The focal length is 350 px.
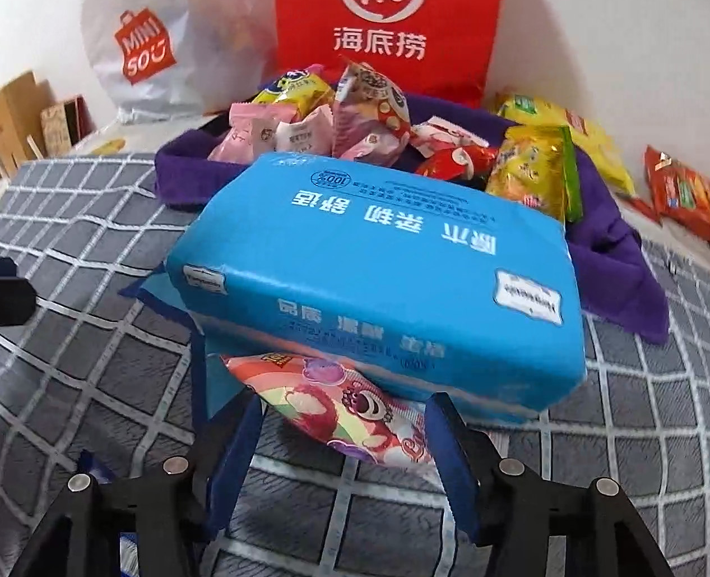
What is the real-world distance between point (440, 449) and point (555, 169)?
156 mm

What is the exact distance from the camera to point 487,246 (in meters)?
0.119

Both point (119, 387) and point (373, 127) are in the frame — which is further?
point (373, 127)

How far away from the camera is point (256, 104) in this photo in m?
0.223

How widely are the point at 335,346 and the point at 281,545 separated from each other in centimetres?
7.7

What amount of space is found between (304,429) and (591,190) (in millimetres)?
283

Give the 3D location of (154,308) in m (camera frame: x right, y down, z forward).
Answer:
(-0.108, 0.009, 0.163)

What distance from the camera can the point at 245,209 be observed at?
12.8cm

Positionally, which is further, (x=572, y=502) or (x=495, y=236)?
(x=495, y=236)

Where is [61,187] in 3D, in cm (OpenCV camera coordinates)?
(-29.5, -11.0, 24.5)

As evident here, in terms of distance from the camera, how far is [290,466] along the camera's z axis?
0.119 m

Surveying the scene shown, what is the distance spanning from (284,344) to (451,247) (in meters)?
0.072

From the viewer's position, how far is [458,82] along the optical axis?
29.2 cm

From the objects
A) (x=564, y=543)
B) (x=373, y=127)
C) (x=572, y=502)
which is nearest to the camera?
(x=572, y=502)

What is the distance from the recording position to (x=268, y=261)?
0.369 ft

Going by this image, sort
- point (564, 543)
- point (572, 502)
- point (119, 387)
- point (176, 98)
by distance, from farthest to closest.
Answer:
point (176, 98)
point (119, 387)
point (564, 543)
point (572, 502)

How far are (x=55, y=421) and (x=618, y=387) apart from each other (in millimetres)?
297

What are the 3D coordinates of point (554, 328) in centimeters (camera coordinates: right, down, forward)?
(6.6, 1.2, 10.0)

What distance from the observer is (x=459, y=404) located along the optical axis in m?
0.127

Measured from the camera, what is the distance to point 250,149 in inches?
8.45

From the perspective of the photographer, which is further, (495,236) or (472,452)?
(495,236)

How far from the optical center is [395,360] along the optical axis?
11.5cm

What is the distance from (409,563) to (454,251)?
0.114 metres
